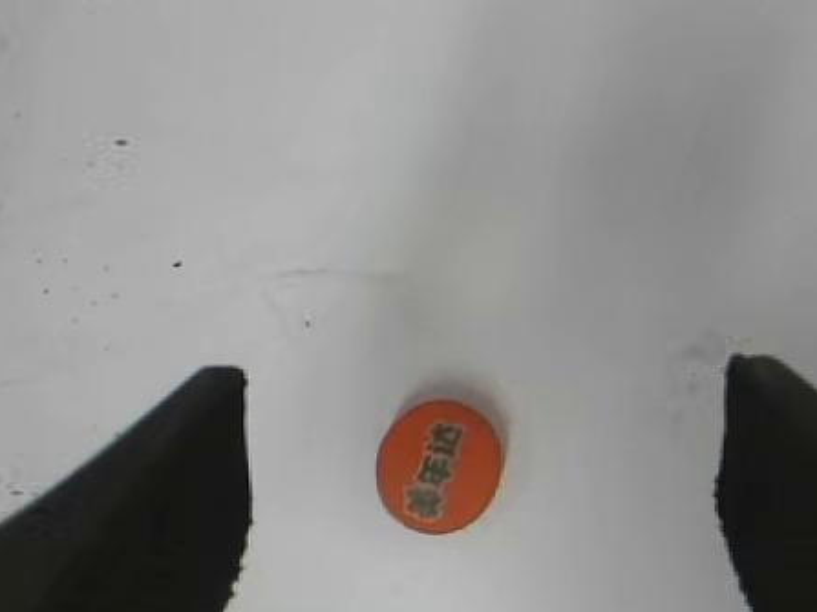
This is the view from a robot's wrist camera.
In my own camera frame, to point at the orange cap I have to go down.
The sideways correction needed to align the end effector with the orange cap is 0.9 centimetres left.
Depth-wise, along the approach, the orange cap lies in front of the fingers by 6.6 centimetres.
